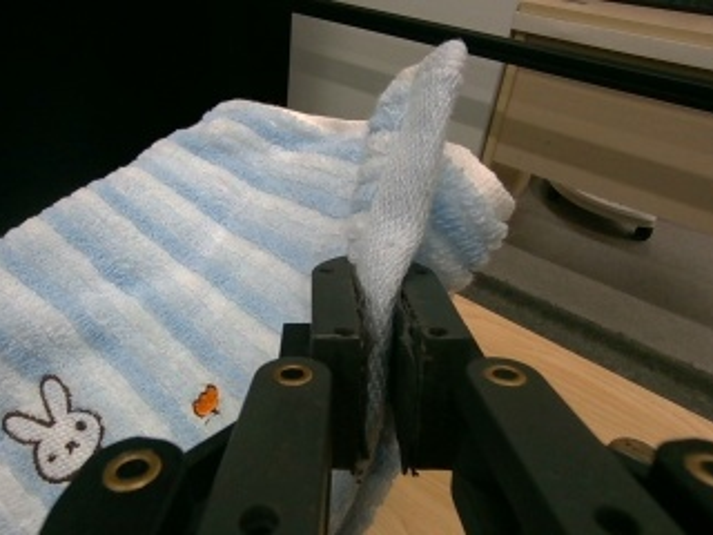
For the log: distance between the spot at pixel <538, 315> and the spot at pixel <602, 210>? In metres, please. No need to be exact. Digits only.
Answer: 0.6
For the log: distance between the spot at pixel <651, 404> and the spot at pixel <569, 212>? In metres, please. No need to be exact. Digits only.
Answer: 1.5
For the log: distance between the spot at pixel <649, 143> and the spot at pixel <324, 72>? In metres, please. No need to be exact. Digits only.
Answer: 0.9
Judging by depth only, is the spot at pixel <651, 404> nearer to the viewer than the spot at pixel <324, 72>?
Answer: yes
Compare the spot at pixel <538, 315> with the spot at pixel <569, 212>: which one is closer to the camera?
Answer: spot at pixel <538, 315>
How far away does the spot at pixel <197, 94> sit from the point where this was shot? In metres, please. No need to be exact. Digits only.
Answer: 1.3
Quick one: depth of the spot at pixel <649, 143>? In metres, please. No need to be exact. Digits only.
Answer: 1.2
In this picture, how far from the camera is the spot at pixel <602, 210>? In metres, please. No need to be exact. Digits only.
Answer: 1.7
